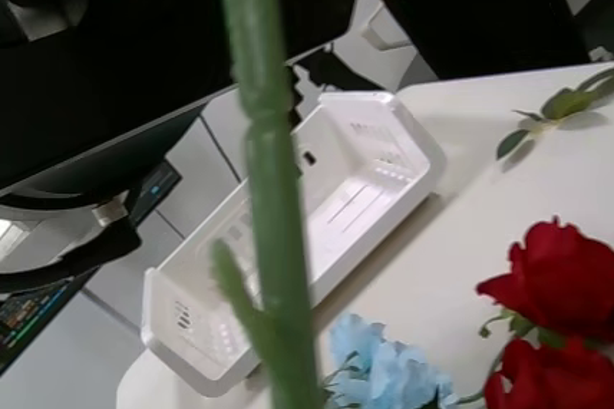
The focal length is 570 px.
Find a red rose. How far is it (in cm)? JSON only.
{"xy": [555, 276], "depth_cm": 32.4}
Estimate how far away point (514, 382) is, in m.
0.290
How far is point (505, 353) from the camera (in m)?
0.294
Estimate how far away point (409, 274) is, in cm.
55.1
